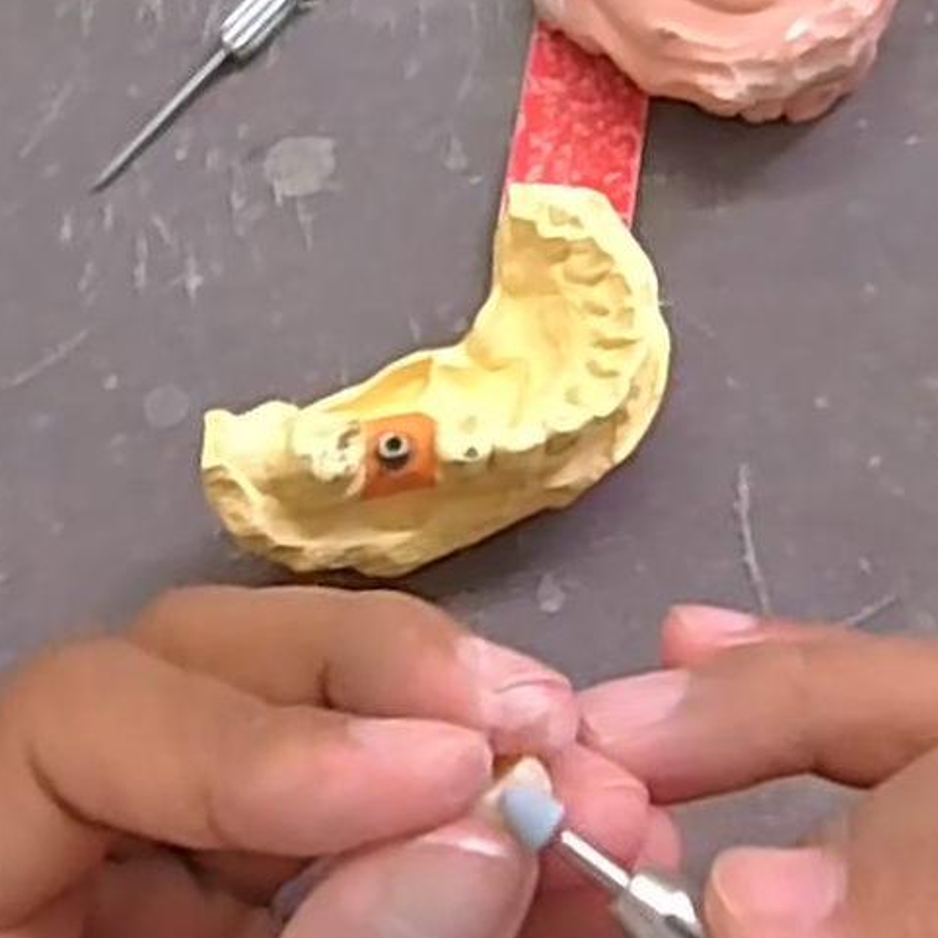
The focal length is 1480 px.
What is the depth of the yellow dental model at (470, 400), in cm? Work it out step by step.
Opposite edges: (239, 547), (642, 245)
Actual size ≈ 7.1 cm
Size in pixels = √((642 − 239)² + (547 − 245)²) = 504 px
Depth = focal length × actual size / size in pixels = 1480 × 7.1 / 504 = 20.8 cm
